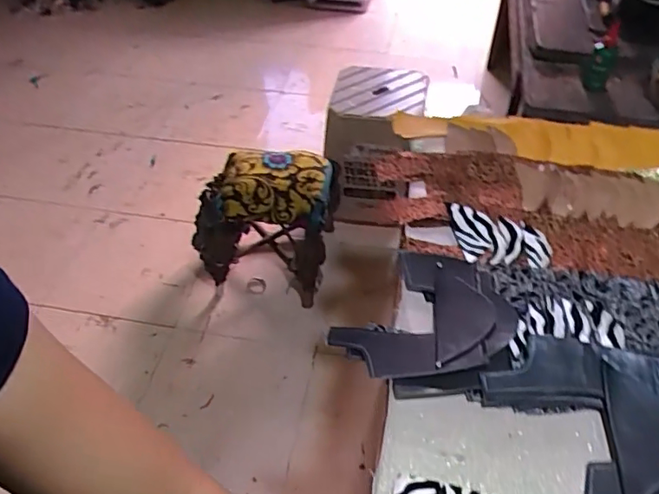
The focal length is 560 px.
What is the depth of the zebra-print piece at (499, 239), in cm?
75.5
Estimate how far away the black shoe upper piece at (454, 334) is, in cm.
66.1
